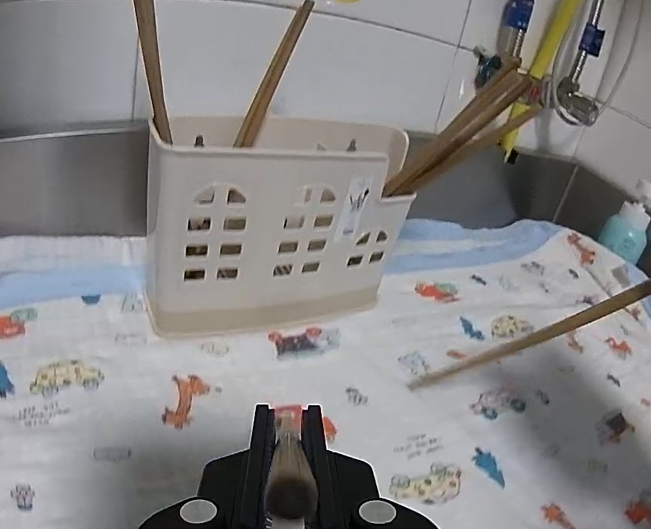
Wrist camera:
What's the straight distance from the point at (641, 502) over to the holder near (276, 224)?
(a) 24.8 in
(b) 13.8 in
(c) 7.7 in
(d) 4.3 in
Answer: (b) 13.8 in
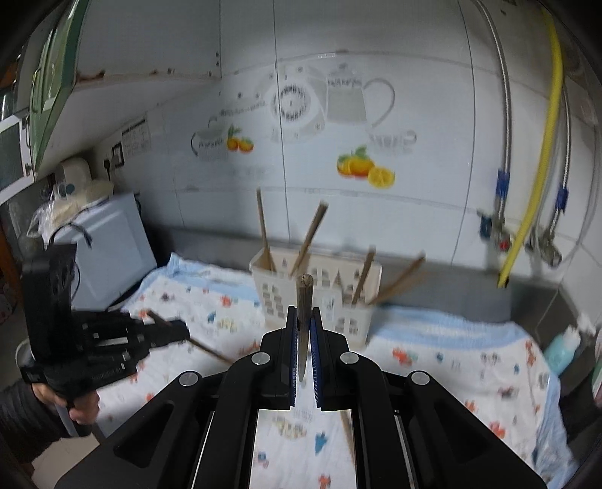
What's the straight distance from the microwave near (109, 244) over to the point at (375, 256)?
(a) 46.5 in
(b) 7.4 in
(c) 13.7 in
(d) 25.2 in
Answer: (d) 25.2 in
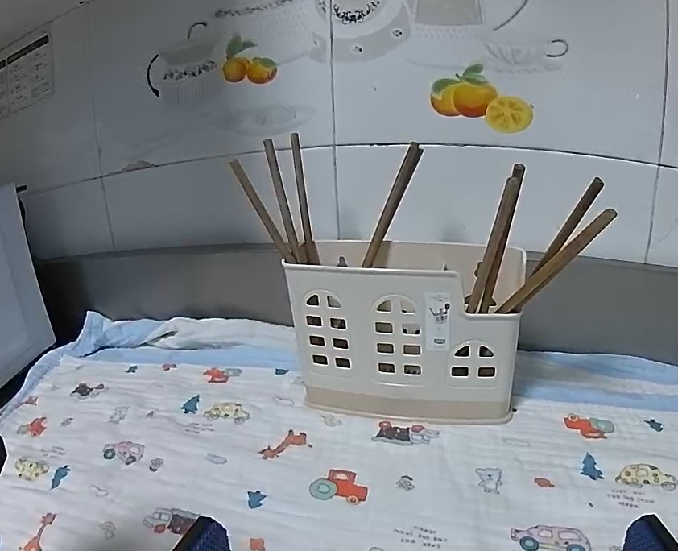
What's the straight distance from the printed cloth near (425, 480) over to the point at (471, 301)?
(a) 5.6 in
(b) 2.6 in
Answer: (a) 5.6 in
